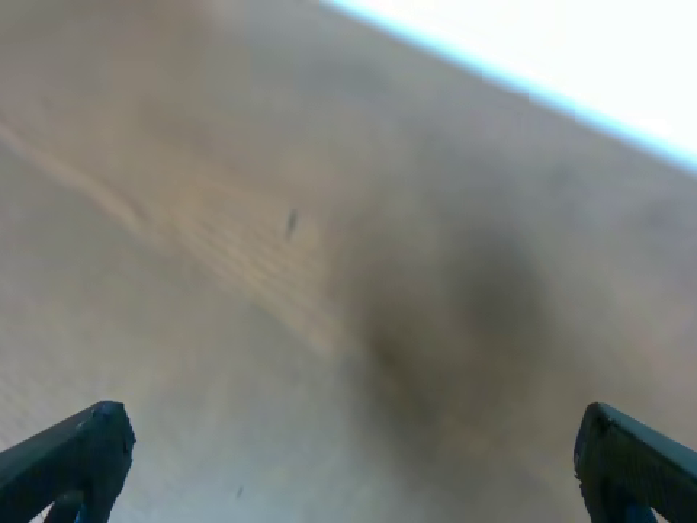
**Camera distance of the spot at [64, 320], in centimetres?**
34.3 centimetres.

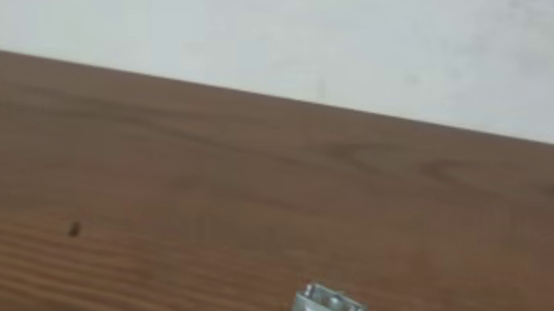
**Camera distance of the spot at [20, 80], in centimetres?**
60.5 centimetres.

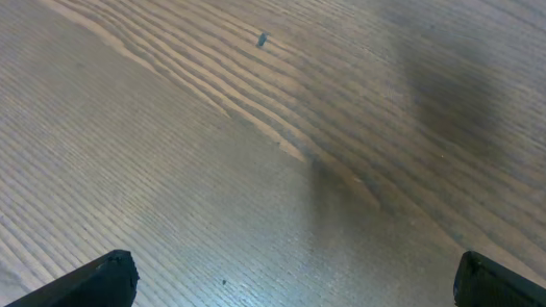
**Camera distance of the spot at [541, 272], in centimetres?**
21.3 centimetres.

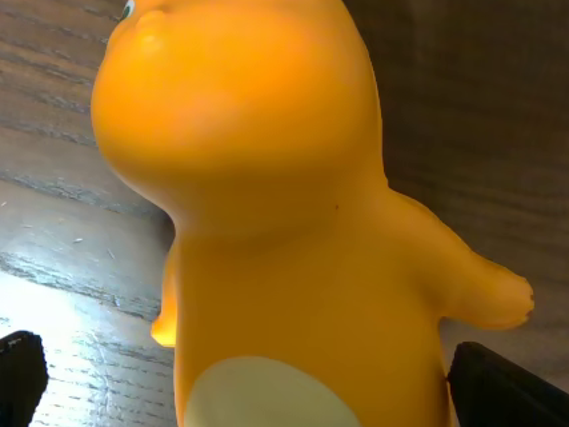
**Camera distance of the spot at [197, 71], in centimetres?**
7.7 centimetres.

